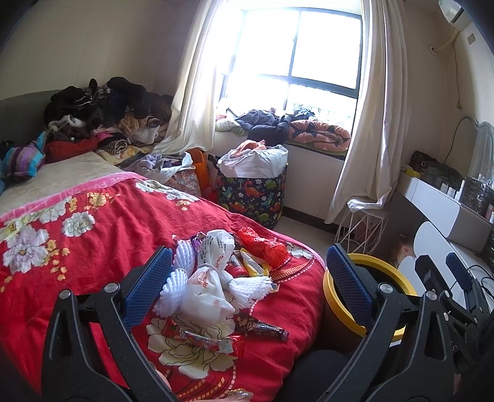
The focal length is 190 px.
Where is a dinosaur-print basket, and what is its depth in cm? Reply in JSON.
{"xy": [258, 198], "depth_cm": 132.4}
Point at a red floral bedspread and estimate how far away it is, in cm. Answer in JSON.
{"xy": [86, 237], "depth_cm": 31.5}
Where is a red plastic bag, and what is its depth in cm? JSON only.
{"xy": [273, 251], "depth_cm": 35.0}
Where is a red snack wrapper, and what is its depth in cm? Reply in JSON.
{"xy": [230, 345], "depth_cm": 18.4}
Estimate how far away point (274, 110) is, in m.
1.782
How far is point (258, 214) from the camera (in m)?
1.382
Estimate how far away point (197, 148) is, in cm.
169.3
